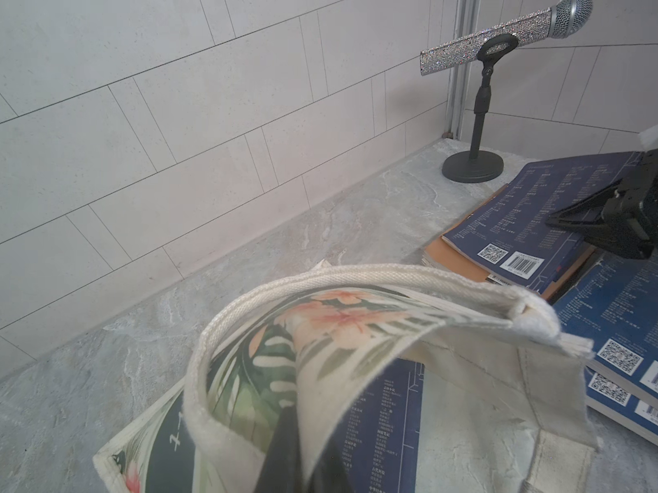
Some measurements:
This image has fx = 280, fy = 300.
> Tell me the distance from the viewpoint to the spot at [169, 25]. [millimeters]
~391 millimeters.
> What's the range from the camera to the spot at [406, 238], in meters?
~0.508 meters.
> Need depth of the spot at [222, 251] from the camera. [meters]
~0.589 meters.
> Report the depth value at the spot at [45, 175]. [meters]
~0.379 meters.
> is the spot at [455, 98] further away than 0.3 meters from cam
Yes.
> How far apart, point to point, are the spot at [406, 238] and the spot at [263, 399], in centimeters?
~44.0 centimeters.
